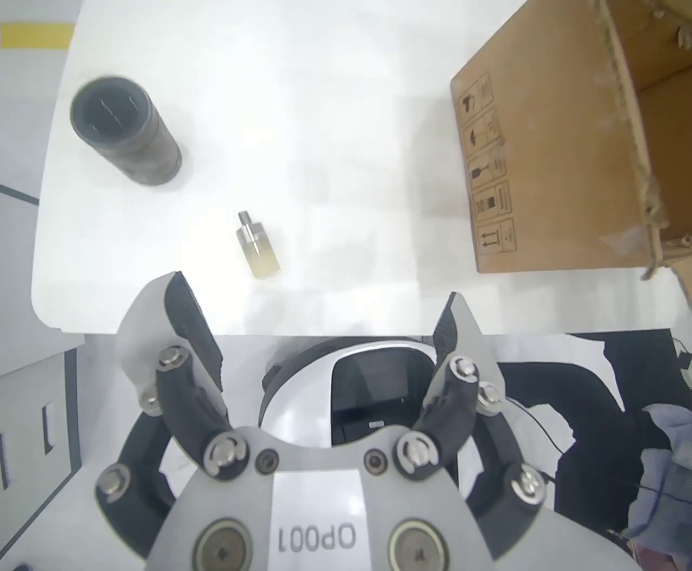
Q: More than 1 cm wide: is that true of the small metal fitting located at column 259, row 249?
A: Yes.
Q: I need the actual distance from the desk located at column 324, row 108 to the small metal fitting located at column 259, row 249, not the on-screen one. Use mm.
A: Approximately 163 mm.
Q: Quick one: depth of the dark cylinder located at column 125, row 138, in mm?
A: Approximately 156 mm.
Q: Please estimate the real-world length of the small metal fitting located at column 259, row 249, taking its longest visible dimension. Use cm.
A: Approximately 6.2 cm.
